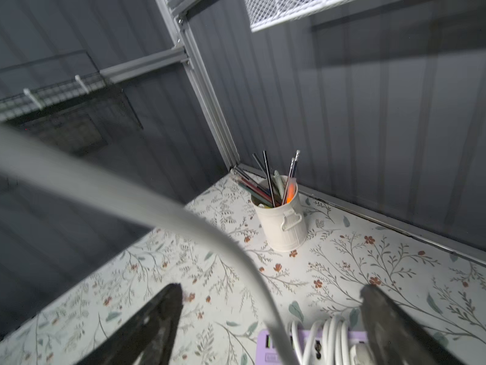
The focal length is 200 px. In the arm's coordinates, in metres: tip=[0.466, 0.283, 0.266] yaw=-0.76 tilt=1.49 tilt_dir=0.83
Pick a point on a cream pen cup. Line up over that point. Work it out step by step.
Cream pen cup: pixel (281, 221)
Where the gripper would land: below the image
Error right in the image ≈ -0.027 m
Error up in the image ≈ 0.219 m
Image right, in the arm's axes = (cos(yaw), sin(yaw)) = (cos(-0.76), sin(-0.76)) = (0.725, -0.689)
Image up, in the arm's axes = (-sin(yaw), cos(yaw)) = (0.689, 0.725)
Move = error right · image right + error up · image up = -0.027 · (0.725, -0.689) + 0.219 · (0.689, 0.725) = (0.131, 0.177) m
New position = tip + move = (0.466, 0.283) + (0.131, 0.177) = (0.597, 0.460) m
Distance to move = √(0.131² + 0.177²) = 0.220 m
Lined up before the move (within 0.02 m)? 0.220 ≥ 0.02, so no
